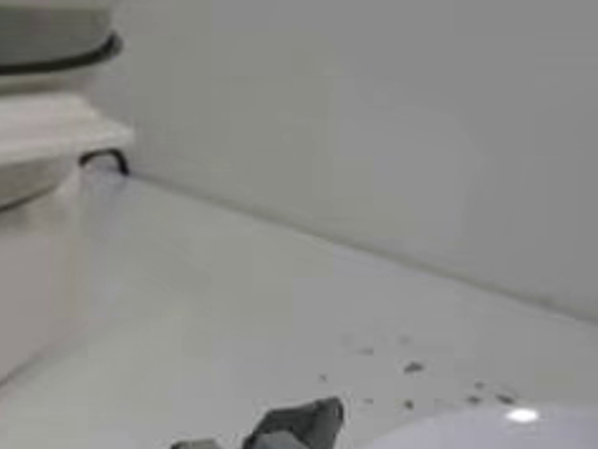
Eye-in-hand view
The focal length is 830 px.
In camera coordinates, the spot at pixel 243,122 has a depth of sixty-five centimetres.
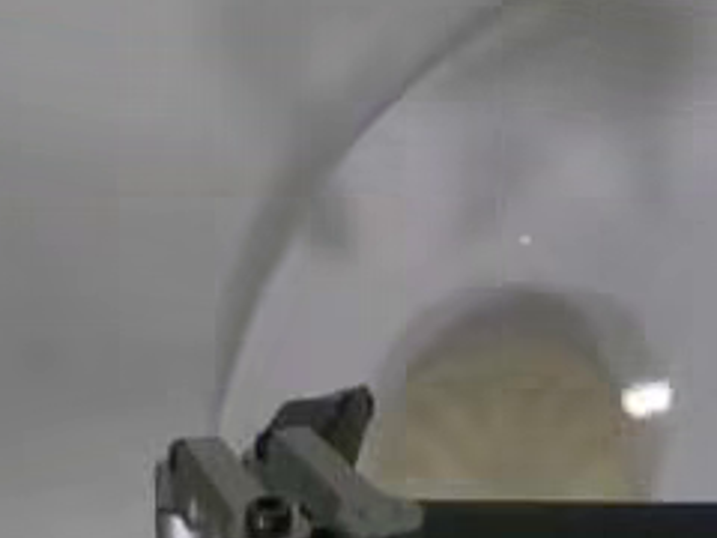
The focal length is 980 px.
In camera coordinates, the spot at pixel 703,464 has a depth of twenty-nine centimetres.
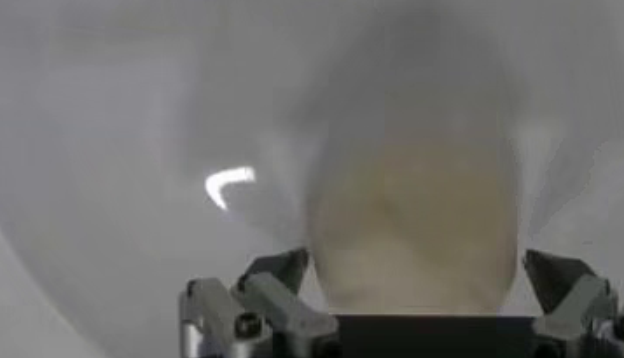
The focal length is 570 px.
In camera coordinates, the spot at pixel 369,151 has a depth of twenty-five centimetres.
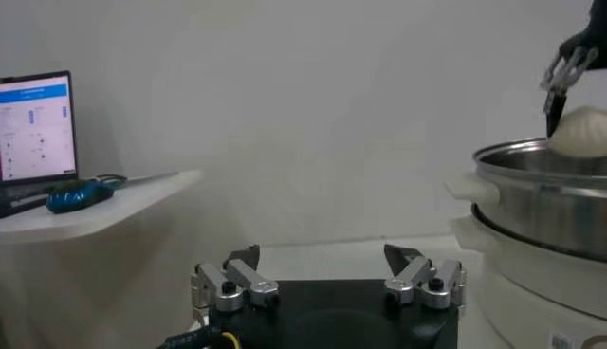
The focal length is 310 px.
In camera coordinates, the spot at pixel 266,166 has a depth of seventy-three centimetres.
